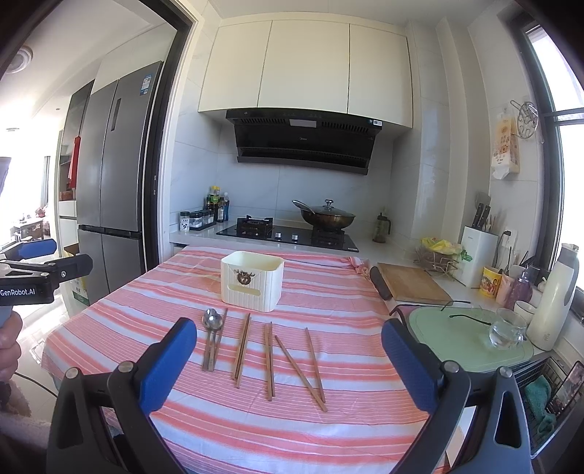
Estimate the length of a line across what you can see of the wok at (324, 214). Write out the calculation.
Actual size ≈ 29.4 cm
Edge pixels: (301, 214), (353, 214)
Size in pixels = 353 − 301 = 52 px
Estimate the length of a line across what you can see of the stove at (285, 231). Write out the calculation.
Actual size ≈ 70.5 cm
Edge pixels: (235, 225), (352, 240)
Size in pixels = √((352 − 235)² + (240 − 225)²) = 118 px
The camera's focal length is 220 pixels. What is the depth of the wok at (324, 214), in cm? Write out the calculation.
Distance from the camera = focal length × actual size / size in pixels = 220 × 29.4 / 52 = 124.4 cm
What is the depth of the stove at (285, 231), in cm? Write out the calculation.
Distance from the camera = focal length × actual size / size in pixels = 220 × 70.5 / 118 = 131.4 cm
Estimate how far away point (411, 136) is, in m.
1.004
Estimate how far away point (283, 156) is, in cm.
137.9
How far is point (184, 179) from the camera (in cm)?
115.1
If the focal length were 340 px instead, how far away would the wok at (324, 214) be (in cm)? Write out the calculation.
Distance from the camera = focal length × actual size / size in pixels = 340 × 29.4 / 52 = 192.2 cm
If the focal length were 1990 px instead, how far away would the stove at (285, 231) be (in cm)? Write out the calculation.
Distance from the camera = focal length × actual size / size in pixels = 1990 × 70.5 / 118 = 1188.9 cm
